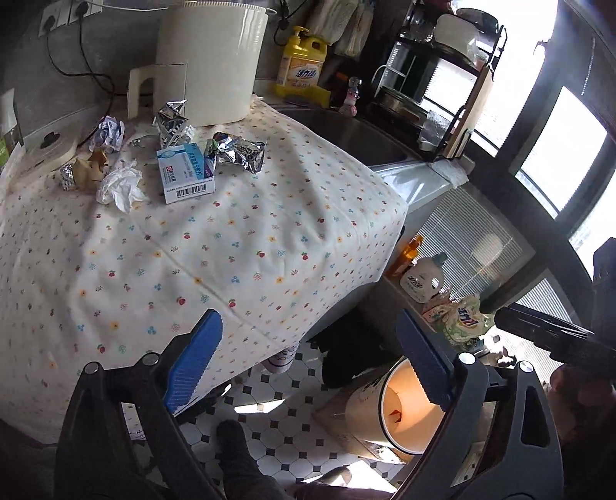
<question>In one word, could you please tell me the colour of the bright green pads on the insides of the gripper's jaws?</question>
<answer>Blue</answer>
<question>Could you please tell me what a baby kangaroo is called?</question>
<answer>A joey</answer>
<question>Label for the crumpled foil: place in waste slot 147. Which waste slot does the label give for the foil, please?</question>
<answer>Slot 147</answer>
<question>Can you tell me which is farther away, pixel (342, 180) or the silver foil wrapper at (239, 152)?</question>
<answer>pixel (342, 180)</answer>
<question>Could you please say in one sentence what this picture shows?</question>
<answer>A gripper is held in front of a kitchen counter with crumpled foil, a tissue and a small box on a patterned cloth, with an open bin below.</answer>
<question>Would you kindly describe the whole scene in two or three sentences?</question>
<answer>This is a kitchen with a cloth-covered surface holding crumpled foil, a tissue, a small box and a large cream container with a handle. A sink and a black rack stand beside bright windows on the right. Below, there is an open bin on a patterned tiled floor, and a gripper reaches in from the bottom of the view.</answer>
